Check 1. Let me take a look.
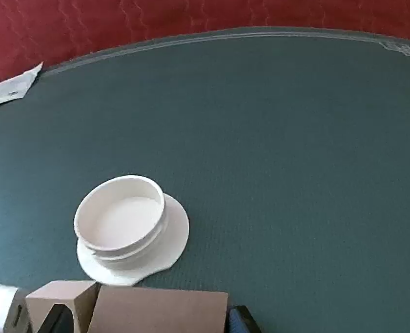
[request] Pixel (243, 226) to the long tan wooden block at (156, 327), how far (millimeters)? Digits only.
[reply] 74
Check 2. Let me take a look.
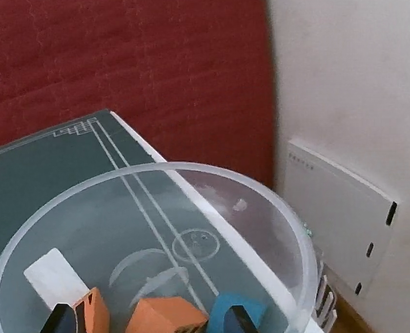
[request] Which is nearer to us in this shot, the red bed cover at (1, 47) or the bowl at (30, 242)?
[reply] bowl
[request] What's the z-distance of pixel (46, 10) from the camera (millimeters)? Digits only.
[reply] 497
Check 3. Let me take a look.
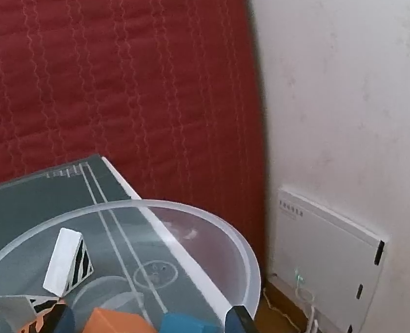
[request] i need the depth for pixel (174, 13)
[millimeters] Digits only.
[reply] 696
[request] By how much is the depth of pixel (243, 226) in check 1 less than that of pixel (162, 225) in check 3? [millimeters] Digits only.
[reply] 129
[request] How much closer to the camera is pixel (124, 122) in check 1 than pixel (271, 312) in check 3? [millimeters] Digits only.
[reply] 756
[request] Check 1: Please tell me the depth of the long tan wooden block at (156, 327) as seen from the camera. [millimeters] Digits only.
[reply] 109
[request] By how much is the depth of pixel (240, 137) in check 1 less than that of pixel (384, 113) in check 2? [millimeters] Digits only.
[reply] 370
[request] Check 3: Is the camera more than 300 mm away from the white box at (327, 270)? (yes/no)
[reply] yes
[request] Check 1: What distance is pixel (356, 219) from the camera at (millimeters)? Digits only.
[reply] 156
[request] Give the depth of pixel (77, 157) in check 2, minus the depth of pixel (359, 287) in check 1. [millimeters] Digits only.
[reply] 274
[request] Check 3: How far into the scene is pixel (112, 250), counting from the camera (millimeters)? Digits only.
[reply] 273
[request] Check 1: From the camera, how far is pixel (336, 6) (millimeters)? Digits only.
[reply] 420
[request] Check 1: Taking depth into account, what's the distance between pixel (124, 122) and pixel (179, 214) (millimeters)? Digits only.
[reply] 129
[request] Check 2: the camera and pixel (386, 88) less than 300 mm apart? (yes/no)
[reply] no
